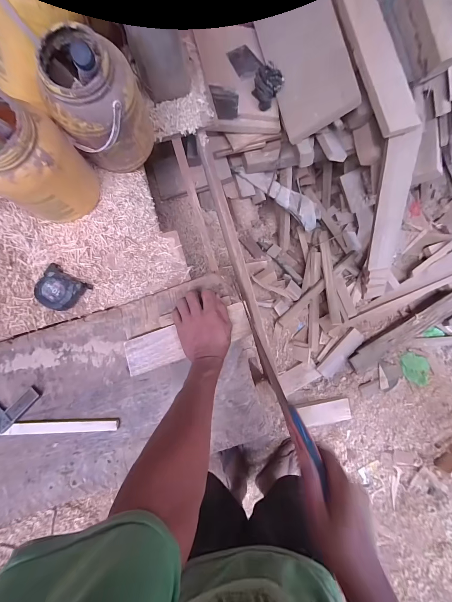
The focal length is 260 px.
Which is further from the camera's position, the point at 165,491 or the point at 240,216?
the point at 240,216

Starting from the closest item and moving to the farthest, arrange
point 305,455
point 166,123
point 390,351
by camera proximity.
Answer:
1. point 305,455
2. point 166,123
3. point 390,351

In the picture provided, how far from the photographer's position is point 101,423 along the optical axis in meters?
0.538

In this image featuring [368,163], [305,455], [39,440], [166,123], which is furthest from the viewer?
[368,163]

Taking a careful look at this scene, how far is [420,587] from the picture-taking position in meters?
1.161

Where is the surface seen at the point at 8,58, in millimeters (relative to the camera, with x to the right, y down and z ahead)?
(-386, -431, 457)

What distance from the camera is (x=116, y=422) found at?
21.18 inches

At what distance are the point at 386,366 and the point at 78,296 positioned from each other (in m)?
1.255

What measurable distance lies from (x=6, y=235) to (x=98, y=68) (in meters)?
0.395

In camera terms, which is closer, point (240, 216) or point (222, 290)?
point (222, 290)

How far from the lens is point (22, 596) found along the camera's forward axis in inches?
7.04

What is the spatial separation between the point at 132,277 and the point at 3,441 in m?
0.417

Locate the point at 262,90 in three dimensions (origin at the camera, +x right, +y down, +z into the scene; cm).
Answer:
(10.2, -59.3, 72.6)

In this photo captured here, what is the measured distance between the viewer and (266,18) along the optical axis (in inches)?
27.94

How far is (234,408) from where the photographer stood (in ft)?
1.784

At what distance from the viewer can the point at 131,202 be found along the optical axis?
23.61 inches

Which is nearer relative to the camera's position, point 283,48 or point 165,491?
point 165,491

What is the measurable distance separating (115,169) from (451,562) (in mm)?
2060

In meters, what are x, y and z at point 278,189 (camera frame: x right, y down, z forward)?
(0.200, -0.426, 0.986)

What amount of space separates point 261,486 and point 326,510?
1090 mm

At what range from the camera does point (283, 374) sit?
1176 millimetres

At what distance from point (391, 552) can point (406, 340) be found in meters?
0.982

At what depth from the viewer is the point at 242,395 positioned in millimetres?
545
